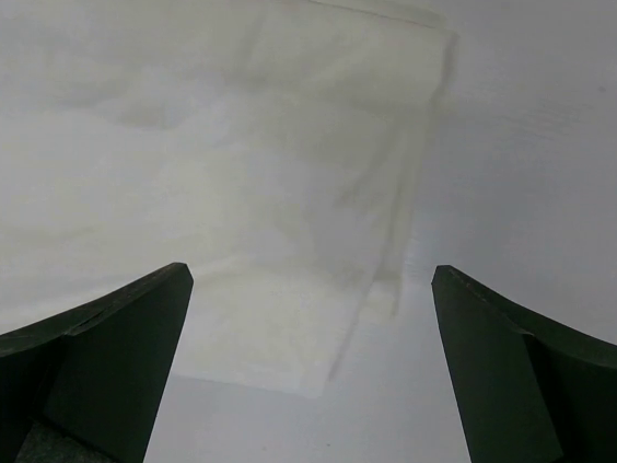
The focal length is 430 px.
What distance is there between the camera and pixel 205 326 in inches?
10.05

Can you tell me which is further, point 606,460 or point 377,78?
point 377,78

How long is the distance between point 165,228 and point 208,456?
0.620 feet

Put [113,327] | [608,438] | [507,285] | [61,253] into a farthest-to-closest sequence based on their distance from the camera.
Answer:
[507,285]
[61,253]
[113,327]
[608,438]

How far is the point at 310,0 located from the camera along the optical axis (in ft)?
0.58

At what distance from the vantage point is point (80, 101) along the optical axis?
0.629 feet

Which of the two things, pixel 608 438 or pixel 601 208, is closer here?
pixel 608 438

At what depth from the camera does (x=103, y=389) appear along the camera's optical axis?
0.10 metres

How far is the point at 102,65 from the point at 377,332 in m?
0.20

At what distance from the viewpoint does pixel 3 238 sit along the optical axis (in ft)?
0.72

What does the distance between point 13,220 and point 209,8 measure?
142 mm

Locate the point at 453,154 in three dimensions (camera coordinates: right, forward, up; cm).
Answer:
(7.3, 21.2, 3.9)

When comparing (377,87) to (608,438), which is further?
(377,87)

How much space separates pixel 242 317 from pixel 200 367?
48 mm

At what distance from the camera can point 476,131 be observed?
0.677 feet

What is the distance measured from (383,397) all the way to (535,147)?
0.617ft

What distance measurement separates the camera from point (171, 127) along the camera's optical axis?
0.20 metres

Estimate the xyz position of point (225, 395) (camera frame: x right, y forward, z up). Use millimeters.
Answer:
(-54, 286, -107)

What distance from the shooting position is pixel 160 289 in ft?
0.42

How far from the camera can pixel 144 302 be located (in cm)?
11.7

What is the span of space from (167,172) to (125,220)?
3.5cm

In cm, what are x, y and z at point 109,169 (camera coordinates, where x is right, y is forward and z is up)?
(-9.5, 20.7, 3.0)

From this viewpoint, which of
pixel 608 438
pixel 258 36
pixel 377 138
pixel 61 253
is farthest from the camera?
pixel 61 253
